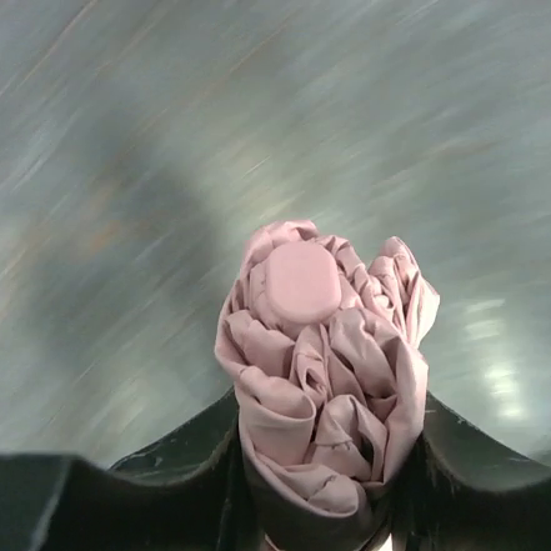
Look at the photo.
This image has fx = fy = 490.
### How far should the jaws open to grab the pink fabric at [320, 334] in mm?
41 millimeters

### What's the camera depth reading for the pink fabric at [320, 334] in mm?
94 millimeters

